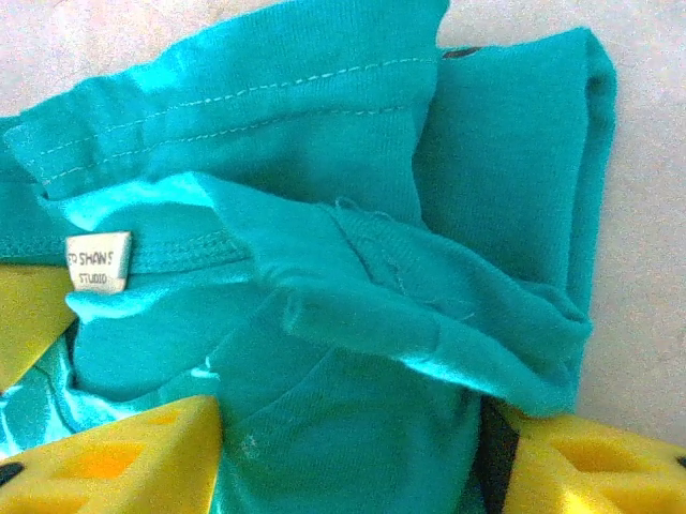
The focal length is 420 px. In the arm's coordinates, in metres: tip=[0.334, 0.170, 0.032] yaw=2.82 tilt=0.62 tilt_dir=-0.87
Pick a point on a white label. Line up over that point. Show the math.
White label: pixel (97, 256)
Where the gripper would land: (344, 417)
Gap right in the picture: about -0.066 m
Gap up in the picture: about 0.034 m
Picture right, in the arm's axes = (cos(yaw), sin(yaw)) = (cos(2.82), sin(2.82)) = (-0.949, 0.316)
Picture up, in the arm's axes = (-sin(yaw), cos(yaw)) = (-0.316, -0.949)
Move = gap right * picture right + gap up * picture up = -0.066 * (-0.949, 0.316) + 0.034 * (-0.316, -0.949) = (0.052, -0.053) m
Target = tip + move = (0.334, 0.170) + (0.052, -0.053) = (0.386, 0.117) m
Distance to move = sqrt(0.052^2 + (-0.053)^2) = 0.074 m
Lined up before the move (within 0.02 m)? 0.074 >= 0.02, so no
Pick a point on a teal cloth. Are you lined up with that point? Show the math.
Teal cloth: pixel (360, 218)
Where the gripper would land: (344, 417)
Gap right in the picture: about 0.005 m
Gap up in the picture: about 0.044 m
Picture right, in the arm's axes = (cos(yaw), sin(yaw)) = (cos(2.82), sin(2.82)) = (-0.949, 0.316)
Picture up, in the arm's axes = (-sin(yaw), cos(yaw)) = (-0.316, -0.949)
Move = gap right * picture right + gap up * picture up = 0.005 * (-0.949, 0.316) + 0.044 * (-0.316, -0.949) = (-0.019, -0.040) m
Target = tip + move = (0.334, 0.170) + (-0.019, -0.040) = (0.315, 0.130) m
Distance to move = sqrt((-0.019)^2 + (-0.040)^2) = 0.044 m
Lined up (within 0.02 m)? 0.044 >= 0.02, so no
